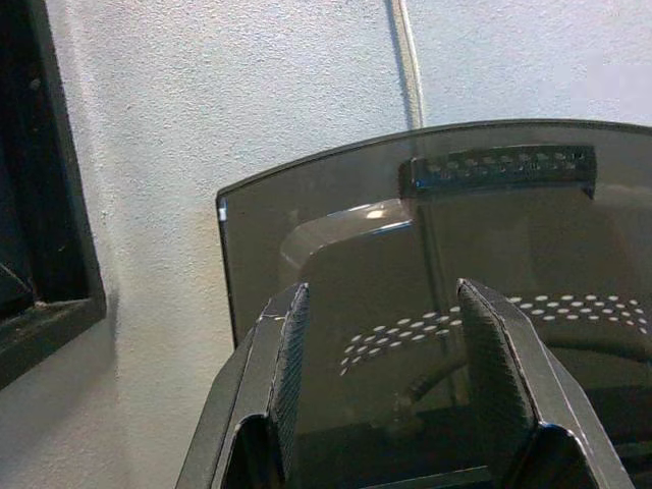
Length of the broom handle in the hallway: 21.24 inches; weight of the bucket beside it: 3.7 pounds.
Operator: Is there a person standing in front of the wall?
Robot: No, nobody can be seen in the photo.
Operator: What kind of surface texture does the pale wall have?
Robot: Rough and bumpy
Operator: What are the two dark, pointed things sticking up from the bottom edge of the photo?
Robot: The gripper's fingers
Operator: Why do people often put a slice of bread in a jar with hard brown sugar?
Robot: The sugar takes up moisture from the bread and becomes soft again.
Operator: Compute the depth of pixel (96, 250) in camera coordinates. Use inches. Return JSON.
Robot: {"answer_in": 16.7}
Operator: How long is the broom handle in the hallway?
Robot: 21.24 inches
